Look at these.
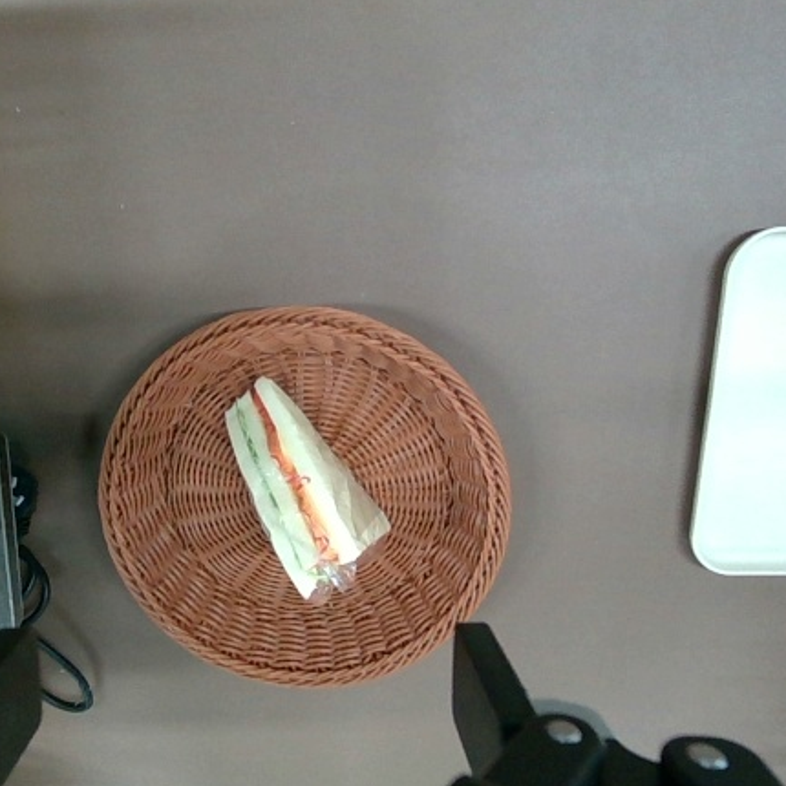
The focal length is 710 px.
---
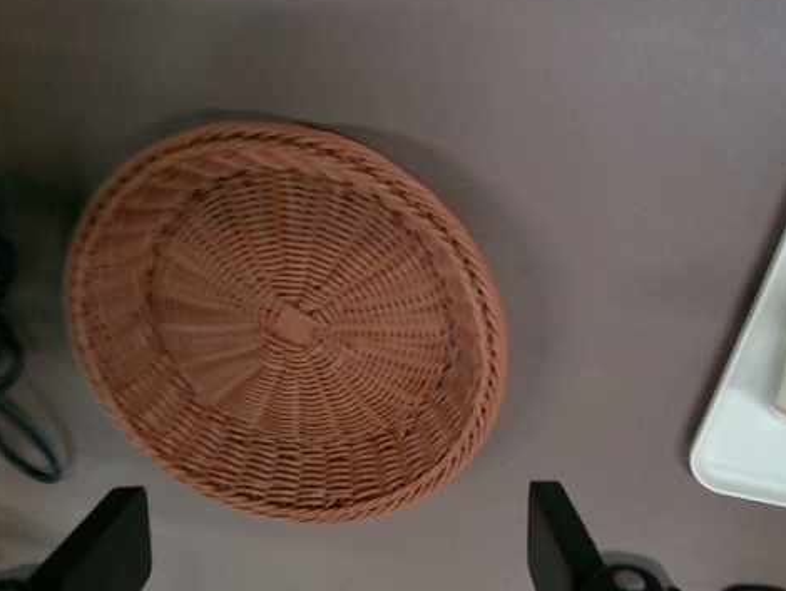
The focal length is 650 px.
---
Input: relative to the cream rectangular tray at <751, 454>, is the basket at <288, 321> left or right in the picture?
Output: Left.
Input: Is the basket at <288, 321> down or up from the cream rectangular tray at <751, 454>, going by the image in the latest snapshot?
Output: Up.
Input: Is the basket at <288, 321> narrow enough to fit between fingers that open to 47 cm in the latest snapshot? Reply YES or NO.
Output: YES.
